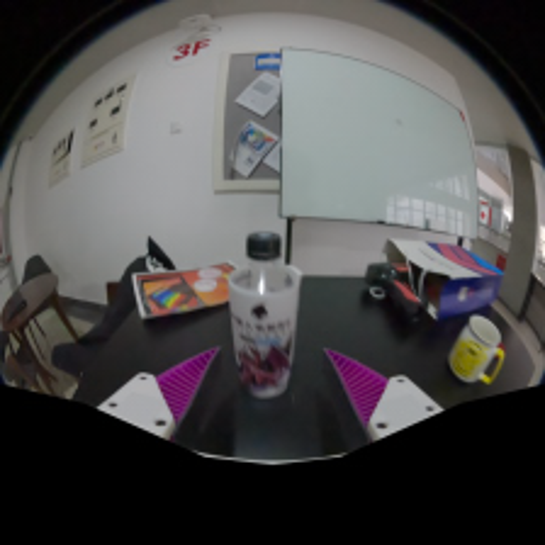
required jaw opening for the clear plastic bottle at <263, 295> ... 5.7cm
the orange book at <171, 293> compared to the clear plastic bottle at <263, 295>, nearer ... the clear plastic bottle
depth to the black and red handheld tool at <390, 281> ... 43.8cm
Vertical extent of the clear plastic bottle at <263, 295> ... 18.4cm
